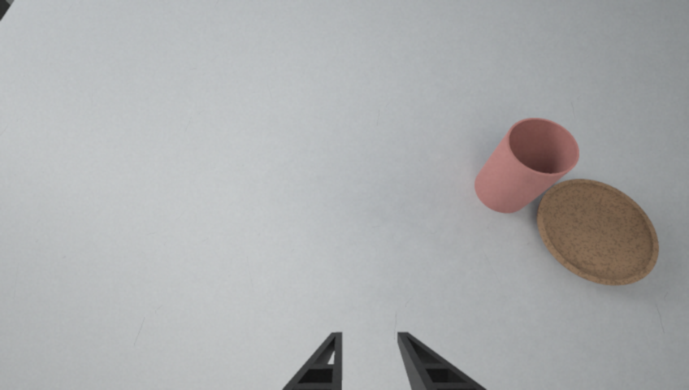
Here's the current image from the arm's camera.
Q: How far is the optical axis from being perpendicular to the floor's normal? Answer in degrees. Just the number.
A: 65
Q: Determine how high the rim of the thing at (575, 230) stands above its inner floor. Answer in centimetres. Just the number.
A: 0.9
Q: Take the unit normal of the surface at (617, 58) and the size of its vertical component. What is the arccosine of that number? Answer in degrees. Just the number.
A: 0
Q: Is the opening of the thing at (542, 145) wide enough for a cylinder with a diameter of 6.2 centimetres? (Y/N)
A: N
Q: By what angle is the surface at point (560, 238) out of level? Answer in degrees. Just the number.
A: 0
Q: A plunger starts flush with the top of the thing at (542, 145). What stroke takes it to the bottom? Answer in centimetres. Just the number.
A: 5.4
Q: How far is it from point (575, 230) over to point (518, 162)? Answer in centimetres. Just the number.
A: 8.4
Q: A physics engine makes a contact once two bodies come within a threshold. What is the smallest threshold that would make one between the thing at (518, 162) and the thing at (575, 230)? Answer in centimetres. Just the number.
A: 0.4
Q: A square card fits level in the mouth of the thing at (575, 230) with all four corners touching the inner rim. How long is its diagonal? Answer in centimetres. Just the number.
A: 6.8
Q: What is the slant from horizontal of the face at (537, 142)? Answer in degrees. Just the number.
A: 90
